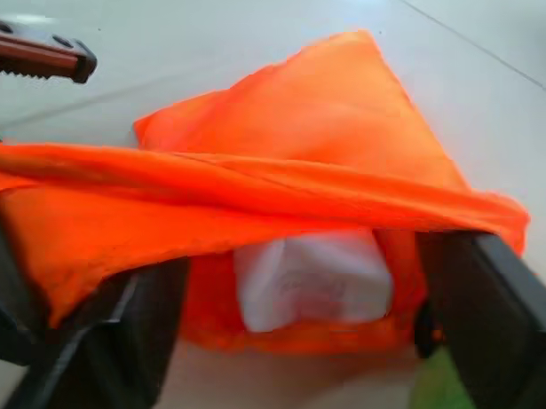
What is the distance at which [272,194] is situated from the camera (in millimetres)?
71

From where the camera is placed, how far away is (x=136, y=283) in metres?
0.062

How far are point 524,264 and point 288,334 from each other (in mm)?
66

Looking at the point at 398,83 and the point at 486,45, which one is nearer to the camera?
the point at 398,83

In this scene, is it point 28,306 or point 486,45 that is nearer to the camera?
point 28,306

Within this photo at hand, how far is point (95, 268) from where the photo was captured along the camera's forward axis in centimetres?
6.4

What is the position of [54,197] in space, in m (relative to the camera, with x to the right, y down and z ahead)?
(-0.044, -0.001, 0.070)

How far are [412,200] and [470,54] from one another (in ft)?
0.747

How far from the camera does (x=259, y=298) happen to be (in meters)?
0.093

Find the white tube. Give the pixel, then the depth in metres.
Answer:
[312,277], 0.093 metres

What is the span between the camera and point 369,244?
0.311 ft

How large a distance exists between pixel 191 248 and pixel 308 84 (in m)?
0.100

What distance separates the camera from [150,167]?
0.225ft

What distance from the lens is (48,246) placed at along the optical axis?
6.5cm

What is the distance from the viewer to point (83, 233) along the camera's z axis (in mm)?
66

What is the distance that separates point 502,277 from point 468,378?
25 mm

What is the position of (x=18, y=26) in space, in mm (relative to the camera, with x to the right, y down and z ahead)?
(-76, -53, 102)
